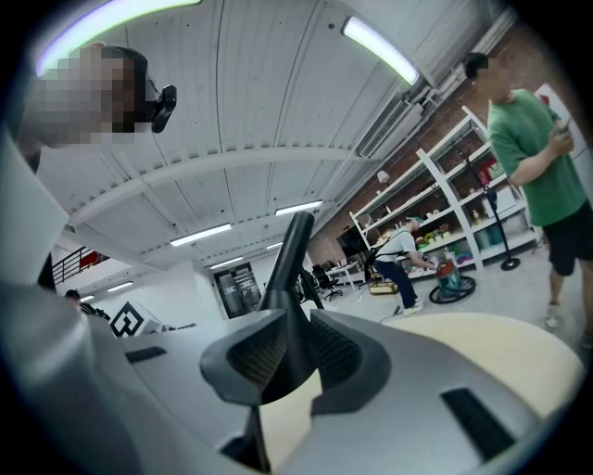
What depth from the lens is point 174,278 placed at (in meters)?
3.364

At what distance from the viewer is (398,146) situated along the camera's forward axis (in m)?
2.119

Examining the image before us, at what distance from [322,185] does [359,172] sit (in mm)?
1017

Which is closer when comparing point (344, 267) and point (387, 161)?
point (387, 161)

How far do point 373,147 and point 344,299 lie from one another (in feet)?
11.498

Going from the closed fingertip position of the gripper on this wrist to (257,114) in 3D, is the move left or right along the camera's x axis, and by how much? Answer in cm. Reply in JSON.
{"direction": "left", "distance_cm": 46.8}

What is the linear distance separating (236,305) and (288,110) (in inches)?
199.14

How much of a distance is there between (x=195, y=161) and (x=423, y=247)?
369.6 cm

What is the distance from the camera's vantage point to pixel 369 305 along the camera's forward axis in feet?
7.725

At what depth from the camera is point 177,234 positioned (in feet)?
8.202

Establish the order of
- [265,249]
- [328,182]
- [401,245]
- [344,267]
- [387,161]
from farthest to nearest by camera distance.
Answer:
[265,249]
[344,267]
[328,182]
[387,161]
[401,245]

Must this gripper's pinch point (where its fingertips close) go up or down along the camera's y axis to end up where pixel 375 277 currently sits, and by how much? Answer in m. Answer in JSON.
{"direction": "down", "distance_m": 0.910}

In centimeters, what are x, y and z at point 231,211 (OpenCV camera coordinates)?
(-145.9, -62.5, 278.5)

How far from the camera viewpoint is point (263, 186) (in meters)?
2.507

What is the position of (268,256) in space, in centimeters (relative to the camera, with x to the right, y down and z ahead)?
(-112.5, 55.8, 497.1)

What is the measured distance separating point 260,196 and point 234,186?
0.659 meters

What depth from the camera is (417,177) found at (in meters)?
2.050

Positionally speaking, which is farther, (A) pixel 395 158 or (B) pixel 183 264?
(B) pixel 183 264

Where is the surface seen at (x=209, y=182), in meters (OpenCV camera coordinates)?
(-1.359, -0.895, 1.819)

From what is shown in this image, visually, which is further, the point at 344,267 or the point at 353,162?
the point at 344,267

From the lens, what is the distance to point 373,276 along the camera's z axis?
11.144 ft

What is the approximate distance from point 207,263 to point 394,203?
226.75 inches

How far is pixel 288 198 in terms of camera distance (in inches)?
130.37

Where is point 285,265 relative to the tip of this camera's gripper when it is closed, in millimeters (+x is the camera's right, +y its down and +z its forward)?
(-12, -19, 84)

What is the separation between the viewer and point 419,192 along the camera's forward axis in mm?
2113

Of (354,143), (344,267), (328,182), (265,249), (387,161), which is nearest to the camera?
(354,143)

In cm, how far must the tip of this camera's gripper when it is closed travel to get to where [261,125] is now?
197.7
